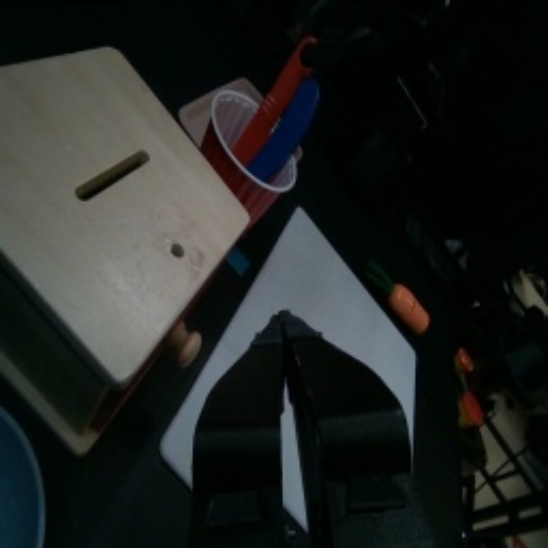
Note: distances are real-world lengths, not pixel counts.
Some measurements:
* **line length the point at x=230, y=452 to the point at x=409, y=309:** 0.59m.
* **lens-to-point at x=264, y=489 distance:** 0.07m.
* **distance camera to the point at x=26, y=405:** 0.24m.
